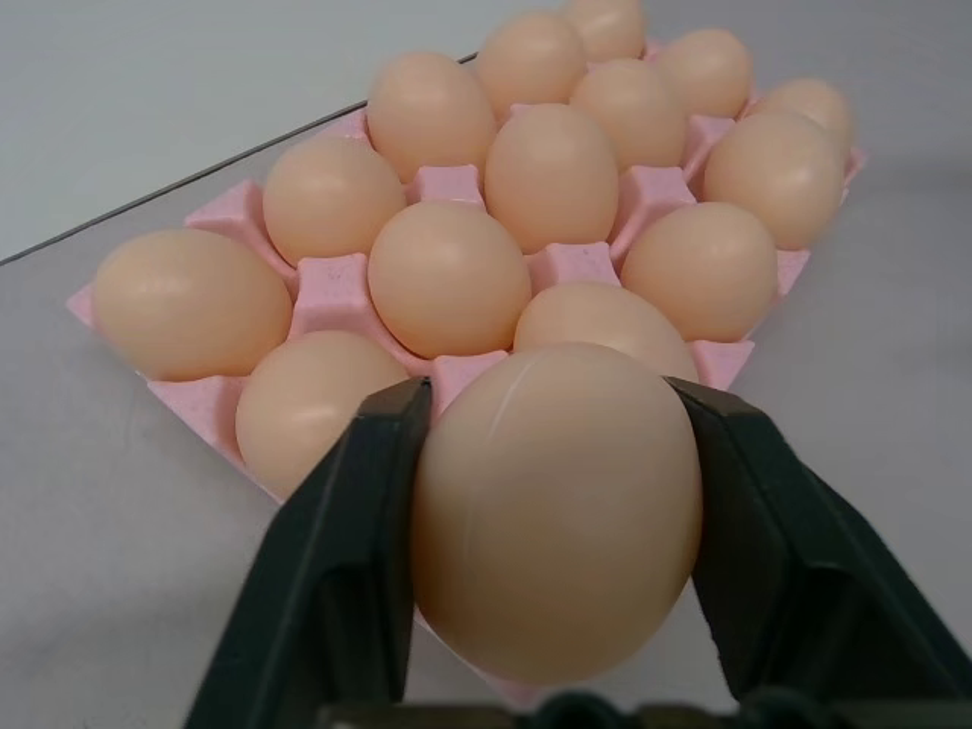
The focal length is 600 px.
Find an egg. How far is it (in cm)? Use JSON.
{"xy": [555, 509], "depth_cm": 7.4}
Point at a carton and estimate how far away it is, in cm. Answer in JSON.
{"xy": [334, 283], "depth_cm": 14.2}
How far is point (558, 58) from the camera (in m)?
0.21
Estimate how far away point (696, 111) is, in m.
0.22
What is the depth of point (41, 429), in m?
0.15
